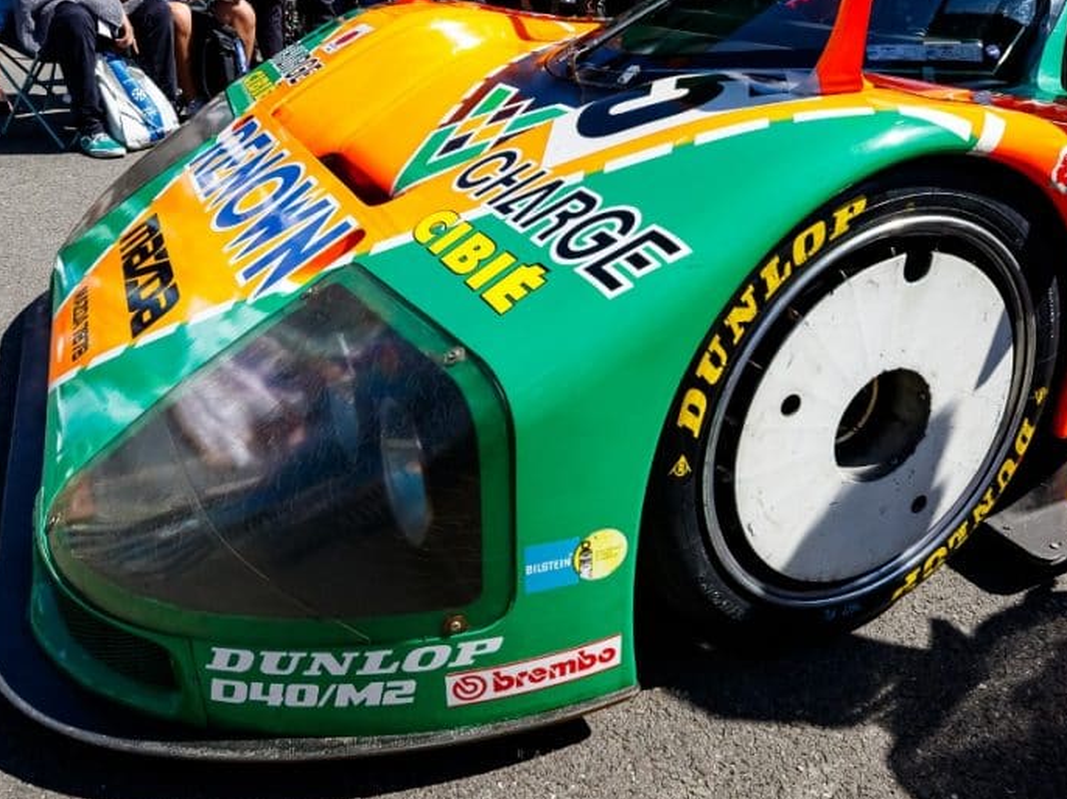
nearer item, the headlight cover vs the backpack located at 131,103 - the headlight cover
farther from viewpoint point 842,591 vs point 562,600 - point 842,591
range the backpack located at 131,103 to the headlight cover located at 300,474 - 12 feet
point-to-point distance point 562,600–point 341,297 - 2 feet
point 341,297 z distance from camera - 6 feet
